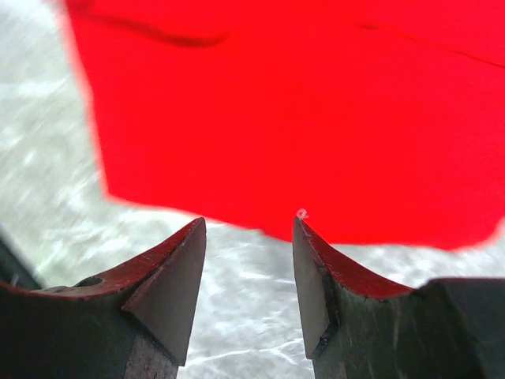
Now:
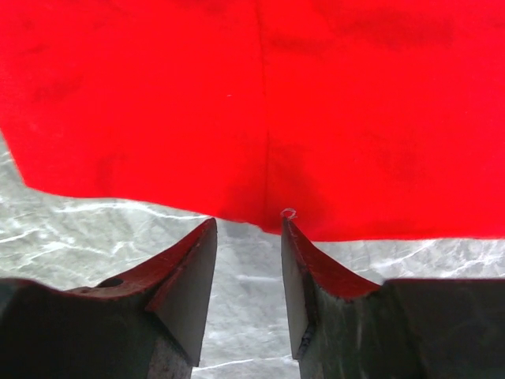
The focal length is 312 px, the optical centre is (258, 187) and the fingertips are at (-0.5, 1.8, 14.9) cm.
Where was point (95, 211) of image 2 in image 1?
[147, 217]
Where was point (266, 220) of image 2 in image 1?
[270, 227]
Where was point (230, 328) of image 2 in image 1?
[232, 319]
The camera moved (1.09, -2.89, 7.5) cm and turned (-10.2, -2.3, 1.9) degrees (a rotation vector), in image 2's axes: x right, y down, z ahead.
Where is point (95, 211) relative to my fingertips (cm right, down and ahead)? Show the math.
In image 1: (147, 217)
Lens distortion: small
Without the rotation = (147, 217) rotated by (10.2, 2.3, -1.9) degrees = (161, 165)
Parallax in x = 161 - 95 = 66 px
Pixels from centre = 161 - 258 = -97 px
Depth = (focal length * move right - pixels from centre * move ahead) / parallax = (312 * 1.09 - (-97) * 7.5) / 66 = (340.08 - (-727.5)) / 66 = 1067.58 / 66 = 16.2 cm
Right of the camera = (x - centre x) * depth / focal length = (95 - 258) * 16.2 / 312 = -8.5 cm
Down from the camera = (y - centre y) * depth / focal length = (211 - 187) * 16.2 / 312 = 1.2 cm
From the fingertips = (right, down, depth) - fingertips = (-8.5, 1.2, 16.2) - (-0.5, 1.8, 14.9) = (-8.0, -0.6, 1.3) cm
Between the fingers? no
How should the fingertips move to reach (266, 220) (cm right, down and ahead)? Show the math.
In image 1: (270, 227)
Lens distortion: small
Without the rotation = (270, 227) rotated by (10.2, 2.3, -1.9) degrees = (283, 171)
Parallax in y = 171 - 220 = -49 px
Pixels from centre = 171 - 187 = -16 px
Depth = (focal length * move down - pixels from centre * move ahead) / parallax = (312 * (-2.89) - (-16) * 7.5) / (-49) = (-901.68 - (-120)) / (-49) = -781.68 / (-49) = 16.0 cm
Right of the camera = (x - centre x) * depth / focal length = (266 - 258) * 16.0 / 312 = 0.4 cm
Down from the camera = (y - centre y) * depth / focal length = (220 - 187) * 16.0 / 312 = 1.7 cm
From the fingertips = (right, down, depth) - fingertips = (0.4, 1.7, 16.0) - (-0.5, 1.8, 14.9) = (0.9, -0.1, 1.1) cm
Between the fingers? maybe
